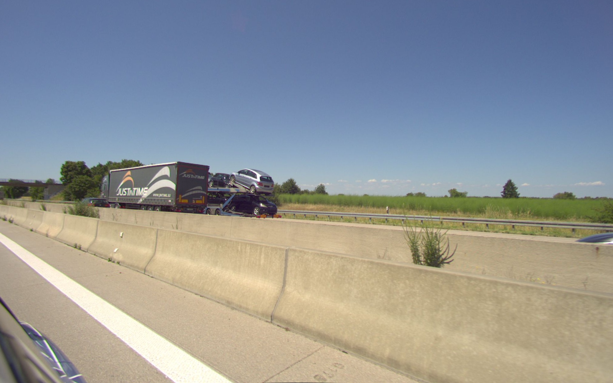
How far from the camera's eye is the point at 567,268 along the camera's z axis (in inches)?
150

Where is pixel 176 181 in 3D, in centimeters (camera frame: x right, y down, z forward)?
(-889, -62, 2257)

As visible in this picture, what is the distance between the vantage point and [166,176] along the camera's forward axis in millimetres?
23644

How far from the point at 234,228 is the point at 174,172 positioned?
16.6 m

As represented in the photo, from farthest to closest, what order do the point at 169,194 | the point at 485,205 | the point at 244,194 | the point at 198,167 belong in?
the point at 485,205, the point at 244,194, the point at 169,194, the point at 198,167

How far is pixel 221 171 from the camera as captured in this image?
897 inches

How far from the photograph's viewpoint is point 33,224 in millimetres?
13800

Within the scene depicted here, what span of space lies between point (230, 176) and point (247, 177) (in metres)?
1.99

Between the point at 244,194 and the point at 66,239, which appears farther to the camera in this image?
the point at 244,194

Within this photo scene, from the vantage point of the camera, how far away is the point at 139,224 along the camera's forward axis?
1178 cm

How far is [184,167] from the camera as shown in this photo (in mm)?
21872

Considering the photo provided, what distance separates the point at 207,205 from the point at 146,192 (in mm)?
6998

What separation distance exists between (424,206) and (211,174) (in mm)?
21146

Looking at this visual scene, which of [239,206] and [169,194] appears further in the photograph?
[239,206]

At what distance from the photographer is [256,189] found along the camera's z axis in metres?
23.6

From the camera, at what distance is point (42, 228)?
40.8ft

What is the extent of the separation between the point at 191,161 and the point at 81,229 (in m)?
12.6

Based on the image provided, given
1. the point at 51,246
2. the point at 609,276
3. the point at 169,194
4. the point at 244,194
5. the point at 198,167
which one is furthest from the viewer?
the point at 244,194

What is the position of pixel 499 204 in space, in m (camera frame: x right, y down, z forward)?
(20.12, 1.37, 32.37)

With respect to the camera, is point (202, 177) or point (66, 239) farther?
point (202, 177)

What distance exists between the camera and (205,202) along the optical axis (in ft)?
71.8

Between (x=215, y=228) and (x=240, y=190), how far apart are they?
1639 centimetres

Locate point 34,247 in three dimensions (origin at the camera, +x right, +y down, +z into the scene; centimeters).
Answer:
(-777, 160, 925)
